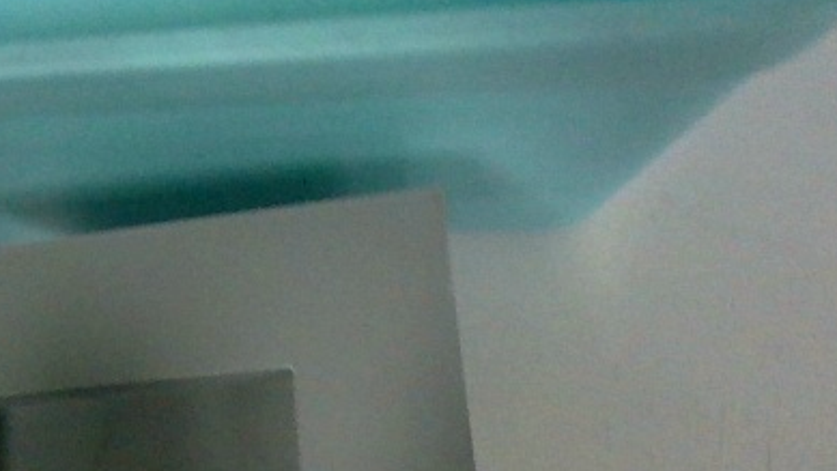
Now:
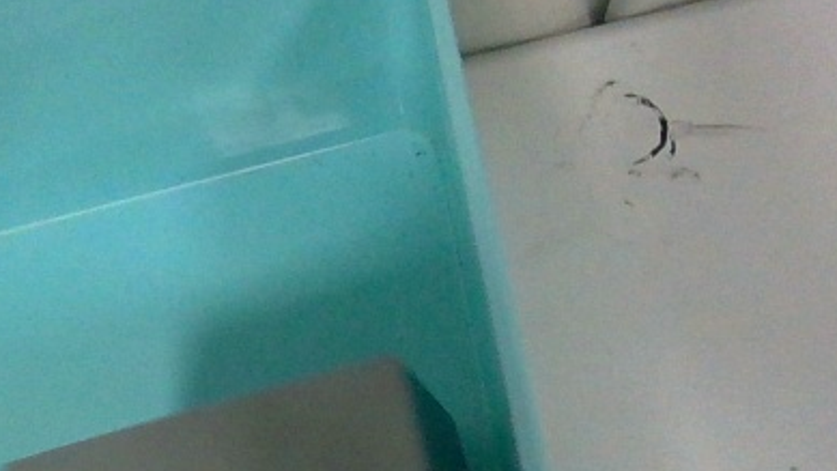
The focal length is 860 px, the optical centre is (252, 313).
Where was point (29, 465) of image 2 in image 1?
moved
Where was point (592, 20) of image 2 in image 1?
out of view
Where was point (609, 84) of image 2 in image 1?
out of view
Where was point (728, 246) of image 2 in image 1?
out of view
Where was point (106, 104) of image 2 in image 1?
out of view
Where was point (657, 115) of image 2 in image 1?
out of view
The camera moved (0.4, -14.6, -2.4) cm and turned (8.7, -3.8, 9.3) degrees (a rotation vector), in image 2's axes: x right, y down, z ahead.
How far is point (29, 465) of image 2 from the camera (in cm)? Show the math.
Match in image 1: it moved, so can't triangulate
Estimated depth ~ 18.7 cm
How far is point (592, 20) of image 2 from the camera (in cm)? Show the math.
Match in image 1: out of view, so can't triangulate
Estimated depth ~ 26.6 cm
